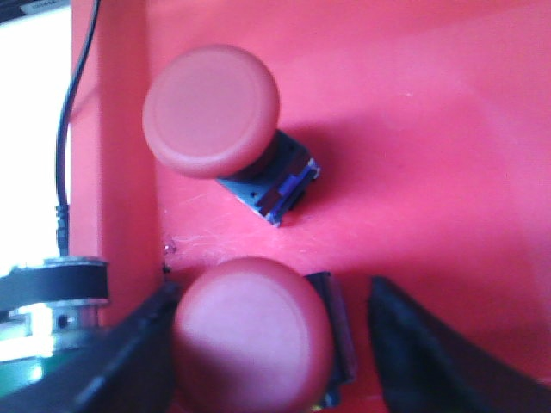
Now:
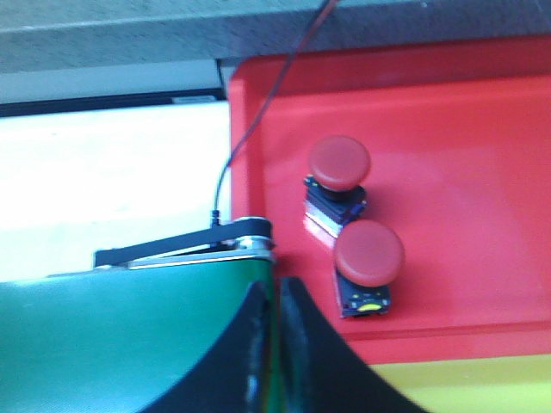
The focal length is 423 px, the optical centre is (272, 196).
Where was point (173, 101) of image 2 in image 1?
[23, 12]
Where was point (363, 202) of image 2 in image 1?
[310, 164]
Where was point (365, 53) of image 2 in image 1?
out of view
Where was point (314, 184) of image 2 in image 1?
hidden
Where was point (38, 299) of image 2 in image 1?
out of view
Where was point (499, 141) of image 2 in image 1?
out of view
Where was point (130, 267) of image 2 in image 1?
out of view
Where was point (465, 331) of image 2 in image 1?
hidden
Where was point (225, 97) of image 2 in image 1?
out of view
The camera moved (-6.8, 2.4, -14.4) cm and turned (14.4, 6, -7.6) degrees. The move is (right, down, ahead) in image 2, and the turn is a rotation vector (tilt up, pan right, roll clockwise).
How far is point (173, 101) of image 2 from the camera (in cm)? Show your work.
In image 1: (23, 12)
Lens distortion: small
With the camera's turn undone = (23, 12) rotated by (-14.4, -6, 7.6) degrees = (4, 88)
Shift in x = 4 − 173 = -169 px
Pixels from centre = 4 − 272 = -268 px
Depth = (focal length × move right − pixels from centre × move ahead) / shift = (423 × (-6.8) − (-268) × (-14.4)) / (-169) = (-2876.4 − 3859.2) / (-169) = -6735.6 / (-169) = 39.9 cm
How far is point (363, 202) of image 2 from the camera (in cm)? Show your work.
In image 1: (310, 164)
Lens distortion: small
With the camera's turn undone = (310, 164) rotated by (-14.4, -6, 7.6) degrees = (263, 273)
Shift in x = 263 − 363 = -100 px
Pixels from centre = 263 − 272 = -9 px
Depth = (focal length × move right − pixels from centre × move ahead) / shift = (423 × (-6.8) − (-9) × (-14.4)) / (-100) = (-2876.4 − 129.6) / (-100) = -3006 / (-100) = 30.1 cm
